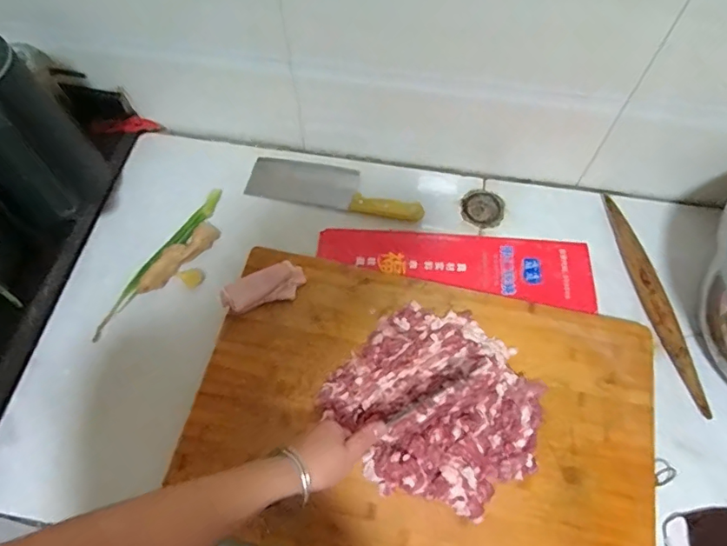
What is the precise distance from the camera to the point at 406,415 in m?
0.62

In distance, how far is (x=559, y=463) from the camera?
0.60 m

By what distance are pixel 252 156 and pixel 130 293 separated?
298mm

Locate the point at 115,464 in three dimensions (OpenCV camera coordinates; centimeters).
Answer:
(-34.0, 26.2, 68.8)

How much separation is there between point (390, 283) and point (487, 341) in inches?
6.08

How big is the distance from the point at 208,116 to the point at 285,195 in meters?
0.21

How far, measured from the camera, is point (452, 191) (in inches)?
31.56

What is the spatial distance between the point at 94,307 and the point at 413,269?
472 mm

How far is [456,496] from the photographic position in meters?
0.57

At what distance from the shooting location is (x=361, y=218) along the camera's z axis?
782 millimetres

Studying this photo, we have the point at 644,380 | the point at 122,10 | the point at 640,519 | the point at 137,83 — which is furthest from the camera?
the point at 137,83

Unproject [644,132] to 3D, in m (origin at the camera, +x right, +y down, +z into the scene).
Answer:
(0.408, -0.204, 0.732)

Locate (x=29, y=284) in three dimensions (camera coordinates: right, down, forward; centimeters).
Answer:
(-47.6, 1.7, 71.7)

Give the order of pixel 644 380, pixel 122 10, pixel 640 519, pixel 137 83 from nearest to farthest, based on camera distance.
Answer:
pixel 640 519 → pixel 644 380 → pixel 122 10 → pixel 137 83

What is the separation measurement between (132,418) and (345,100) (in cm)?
55.3

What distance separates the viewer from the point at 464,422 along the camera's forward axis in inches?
23.84

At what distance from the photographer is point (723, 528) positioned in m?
0.60

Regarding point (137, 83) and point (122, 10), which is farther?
point (137, 83)

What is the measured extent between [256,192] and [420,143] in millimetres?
275

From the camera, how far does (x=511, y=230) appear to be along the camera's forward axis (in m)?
0.78

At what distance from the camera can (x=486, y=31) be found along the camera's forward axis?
634 mm

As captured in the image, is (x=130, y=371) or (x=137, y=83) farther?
(x=137, y=83)

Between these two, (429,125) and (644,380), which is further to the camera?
(429,125)
